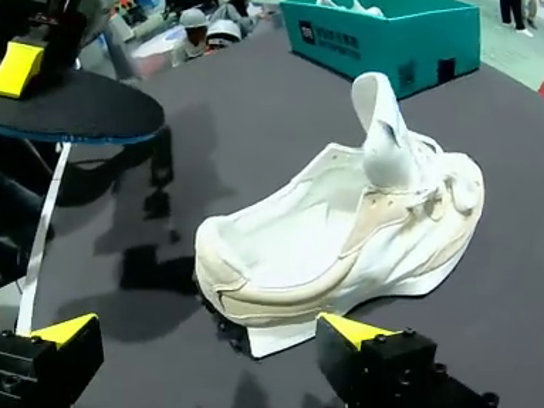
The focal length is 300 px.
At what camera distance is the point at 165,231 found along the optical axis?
1.158 feet

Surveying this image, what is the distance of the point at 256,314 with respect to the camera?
0.634 ft

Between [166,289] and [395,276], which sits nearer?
[395,276]

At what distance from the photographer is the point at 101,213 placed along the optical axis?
1.325 ft

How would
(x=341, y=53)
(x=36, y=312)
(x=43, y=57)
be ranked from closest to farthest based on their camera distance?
1. (x=43, y=57)
2. (x=36, y=312)
3. (x=341, y=53)

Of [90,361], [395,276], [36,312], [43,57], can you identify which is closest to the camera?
[90,361]

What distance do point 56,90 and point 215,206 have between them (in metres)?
0.245

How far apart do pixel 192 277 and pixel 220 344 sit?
0.083 m

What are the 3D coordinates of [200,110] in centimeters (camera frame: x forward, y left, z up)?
(56.4, 13.5, 18.7)

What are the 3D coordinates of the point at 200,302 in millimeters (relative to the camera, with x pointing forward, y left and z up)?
(276, 67, -96)

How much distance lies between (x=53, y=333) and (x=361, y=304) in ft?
0.772

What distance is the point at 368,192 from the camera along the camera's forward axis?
177mm

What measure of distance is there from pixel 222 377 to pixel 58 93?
0.809ft

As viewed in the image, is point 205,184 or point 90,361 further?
point 205,184

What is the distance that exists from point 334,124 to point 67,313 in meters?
0.449

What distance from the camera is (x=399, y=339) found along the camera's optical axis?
3.08 inches

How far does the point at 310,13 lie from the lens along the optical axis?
0.526m

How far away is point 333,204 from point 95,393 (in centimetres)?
28.4

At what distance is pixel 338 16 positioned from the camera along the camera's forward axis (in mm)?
453

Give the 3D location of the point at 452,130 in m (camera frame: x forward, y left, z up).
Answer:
(0.379, -0.272, 0.106)

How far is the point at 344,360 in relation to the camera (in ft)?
0.294

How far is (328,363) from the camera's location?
0.102 meters

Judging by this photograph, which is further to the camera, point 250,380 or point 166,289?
point 166,289
